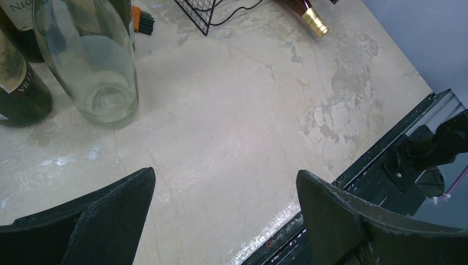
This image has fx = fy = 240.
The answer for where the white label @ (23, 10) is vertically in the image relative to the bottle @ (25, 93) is up.
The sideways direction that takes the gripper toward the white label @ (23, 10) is left.
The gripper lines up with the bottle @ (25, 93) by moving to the left.
